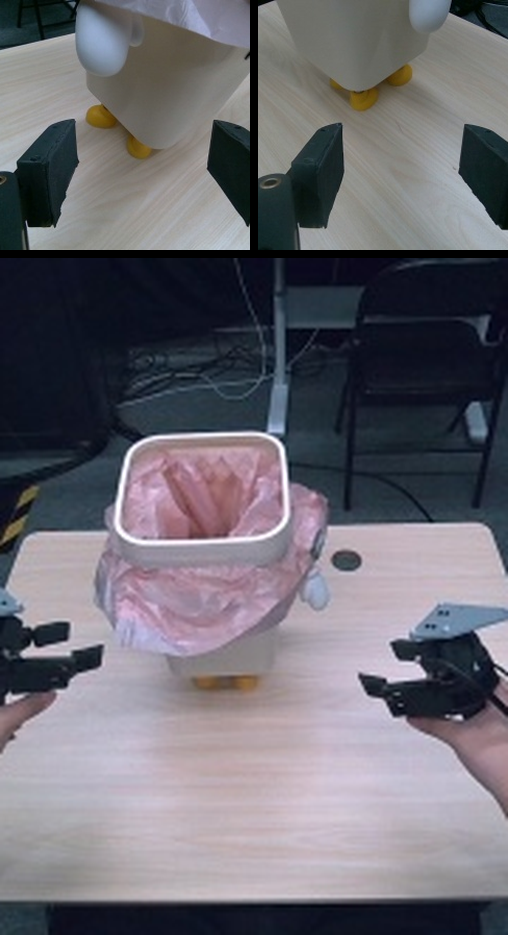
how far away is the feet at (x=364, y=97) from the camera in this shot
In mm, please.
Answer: Approximately 321 mm
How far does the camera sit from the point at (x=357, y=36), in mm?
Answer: Approximately 204 mm
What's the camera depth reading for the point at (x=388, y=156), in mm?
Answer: Approximately 286 mm
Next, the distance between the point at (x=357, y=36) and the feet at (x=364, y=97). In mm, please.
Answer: Approximately 124 mm
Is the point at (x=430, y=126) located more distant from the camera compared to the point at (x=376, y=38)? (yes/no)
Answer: Yes
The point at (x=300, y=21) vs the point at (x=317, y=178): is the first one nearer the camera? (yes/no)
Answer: No
